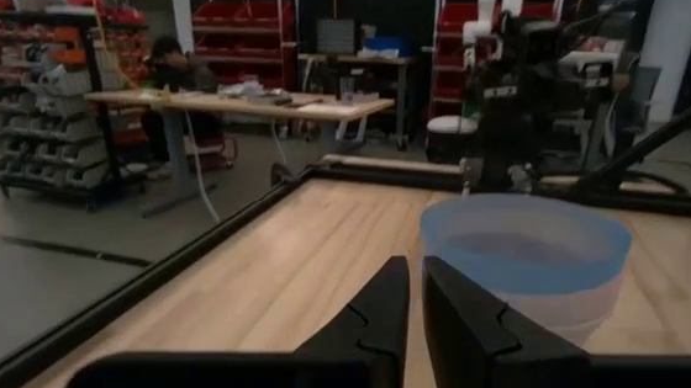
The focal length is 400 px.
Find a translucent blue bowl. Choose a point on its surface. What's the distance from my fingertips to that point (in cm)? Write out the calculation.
Where the fingertips would meet: at (422, 279), depth: about 11.0 cm
Translucent blue bowl: at (528, 245), depth: about 40.9 cm
Forward = object depth - fingertip depth = 40.9 - 11.0 = 29.9 cm
Right of the fingertips: about 13.7 cm
Down from the fingertips: about 1.8 cm
Straight-line distance = sqrt(forward^2 + right^2 + down^2) = sqrt(29.9^2 + 13.7^2 + 1.8^2) = 32.9 cm
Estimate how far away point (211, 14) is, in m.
4.289
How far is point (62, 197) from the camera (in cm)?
275.6
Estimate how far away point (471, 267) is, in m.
0.283
